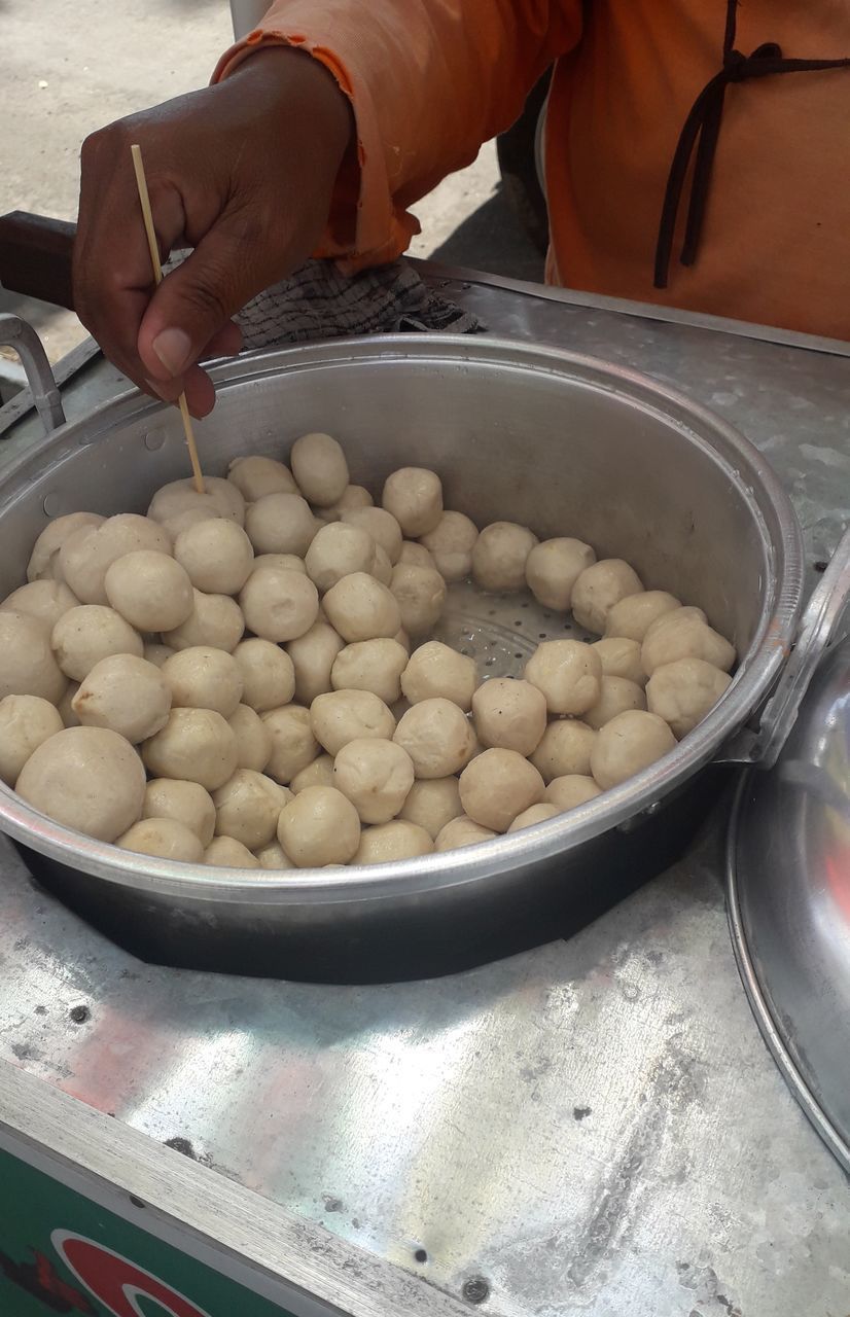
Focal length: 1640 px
### what's the real distance the gray cloth at x=350, y=306 to the wooden skewer at x=157, y=280
Answer in centimetres.
Just about 15.5 centimeters.

### How far does the wooden skewer lie from the point of view of this shot? Answer in centimetres.
It's about 61.1 centimeters away.

### dist pixel x=779, y=97 to pixel x=378, y=962? Answer in centimetres.
Roughly 41.9 centimeters in a straight line.

